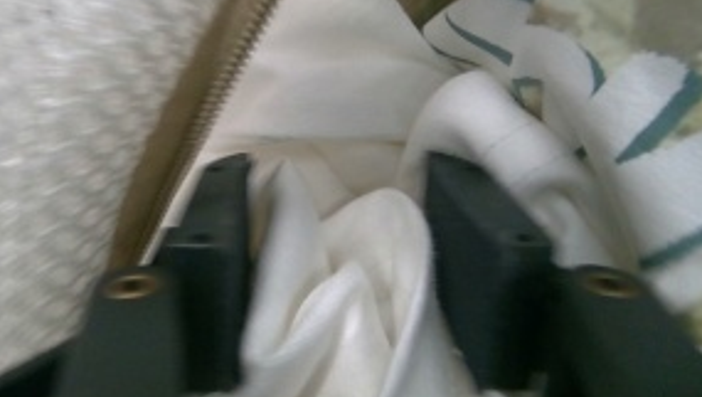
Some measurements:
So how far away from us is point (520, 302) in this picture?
Close to 7.4 cm.

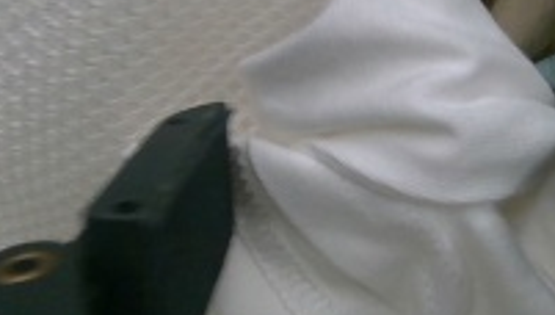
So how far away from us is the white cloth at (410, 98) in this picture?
Close to 8.5 cm.

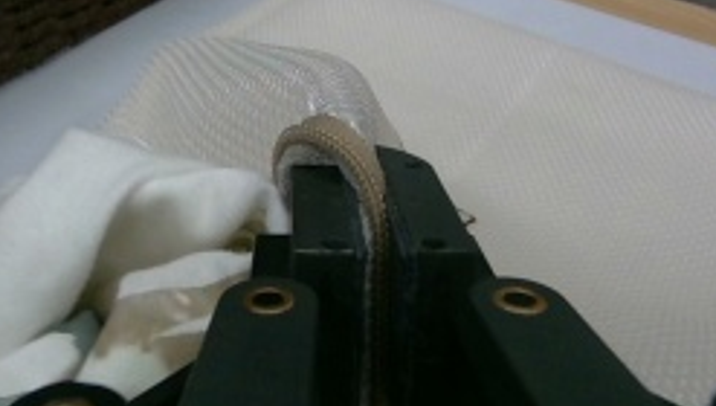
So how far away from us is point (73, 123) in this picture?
Close to 26.6 cm.

